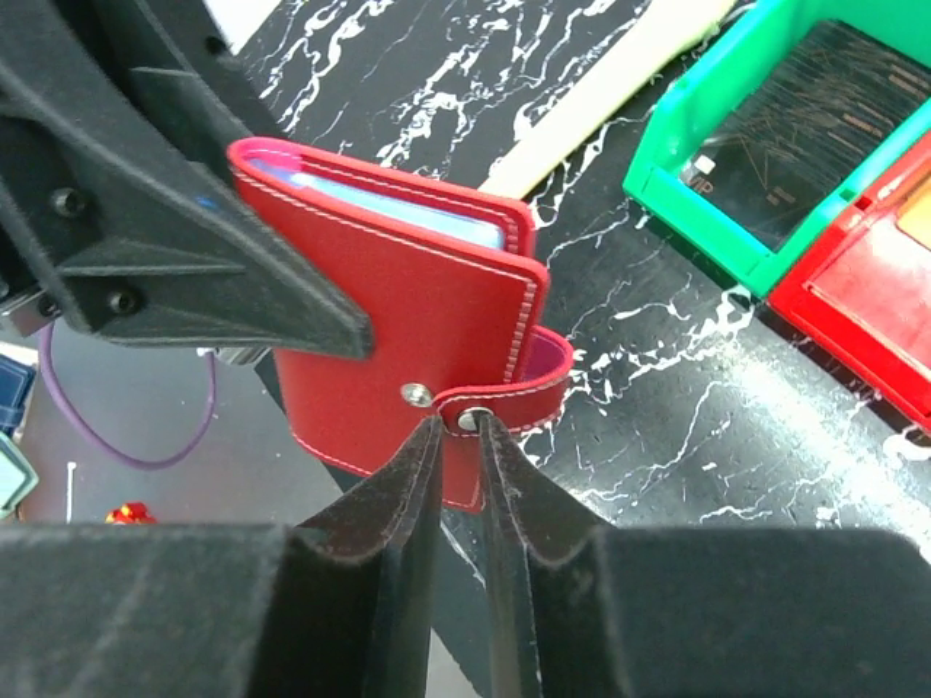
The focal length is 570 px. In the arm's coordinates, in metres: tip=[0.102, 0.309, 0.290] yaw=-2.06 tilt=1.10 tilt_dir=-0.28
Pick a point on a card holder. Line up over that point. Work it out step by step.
Card holder: pixel (454, 306)
Going straight down, the gripper lands at: (460, 430)
Error right in the image ≈ 0.010 m
Error up in the image ≈ 0.027 m
Image right, in the arm's axes = (cos(yaw), sin(yaw)) = (cos(-2.06), sin(-2.06)) = (-0.470, -0.883)
Image up, in the arm's axes = (-sin(yaw), cos(yaw)) = (0.883, -0.470)
Move = error right · image right + error up · image up = 0.010 · (-0.470, -0.883) + 0.027 · (0.883, -0.470) = (0.019, -0.022) m
Goal = tip + move = (0.102, 0.309) + (0.019, -0.022) = (0.121, 0.287) m
Length of the move = √(0.019² + (-0.022)²) = 0.029 m
Lined up already (within 0.02 m)? 0.029 ≥ 0.02, so no
